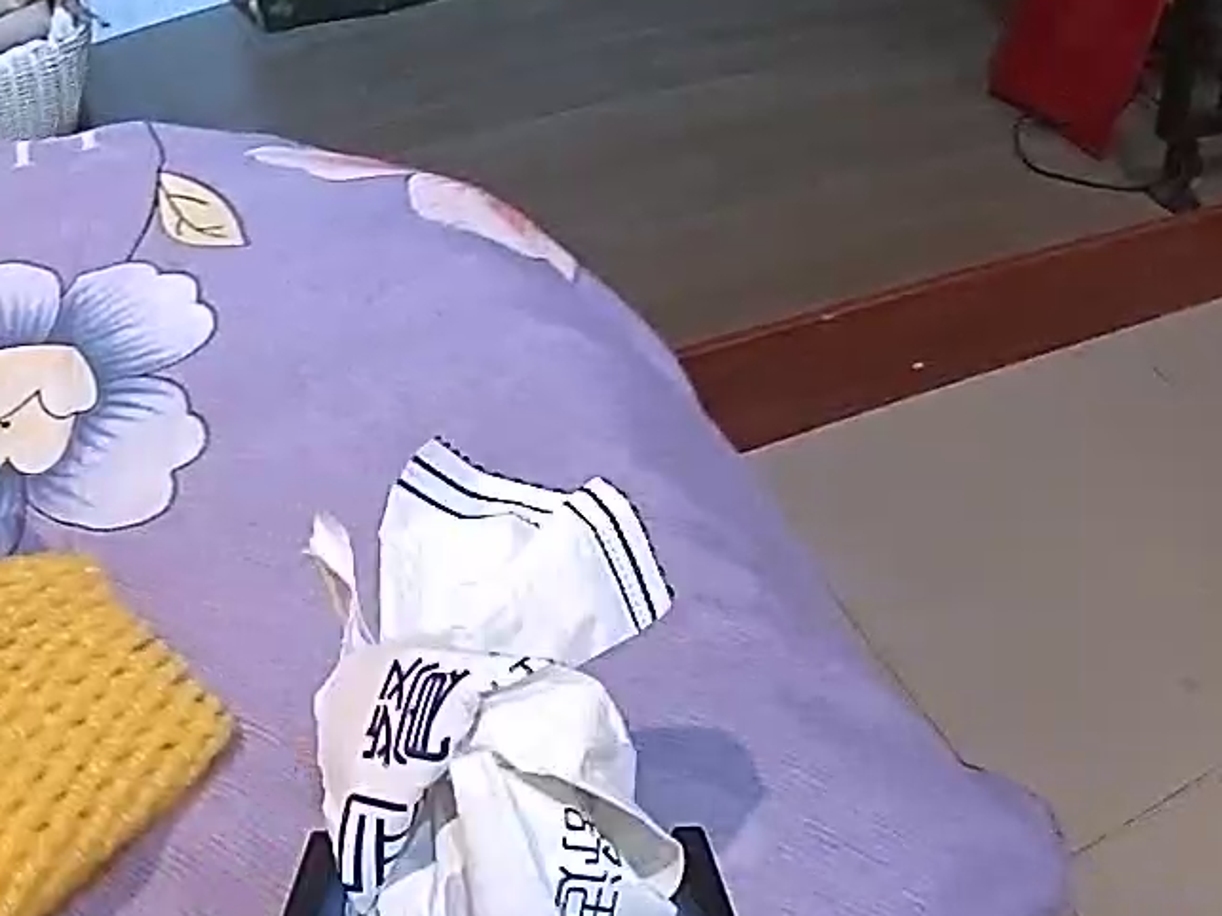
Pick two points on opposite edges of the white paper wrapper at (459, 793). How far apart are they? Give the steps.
True size ≈ 3.1 cm
Edge pixels: (324, 798), (634, 787)
Size in the image = √((634 - 324)² + (798 - 787)²) = 310 px
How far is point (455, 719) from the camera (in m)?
0.117
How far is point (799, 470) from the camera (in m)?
1.236
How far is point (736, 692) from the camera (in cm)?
21.4
